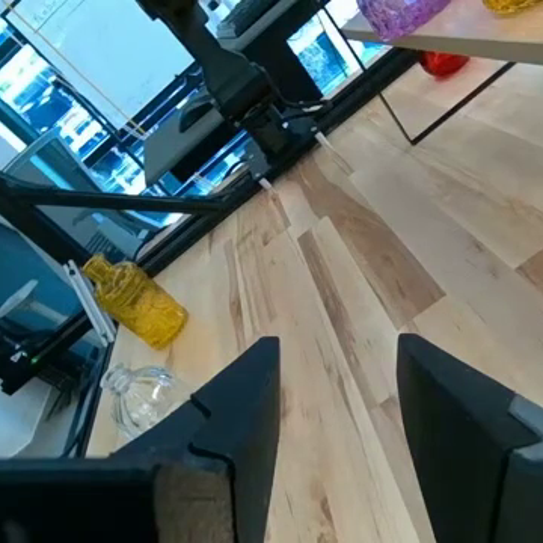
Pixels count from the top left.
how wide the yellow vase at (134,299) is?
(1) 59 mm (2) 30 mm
(1) 59 mm
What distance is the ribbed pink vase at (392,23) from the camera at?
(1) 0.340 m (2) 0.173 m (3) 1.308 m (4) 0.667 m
(1) 0.340 m
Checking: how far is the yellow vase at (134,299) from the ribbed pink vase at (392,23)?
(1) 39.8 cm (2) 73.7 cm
(1) 39.8 cm
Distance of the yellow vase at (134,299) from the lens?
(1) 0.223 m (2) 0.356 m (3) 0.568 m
(3) 0.568 m
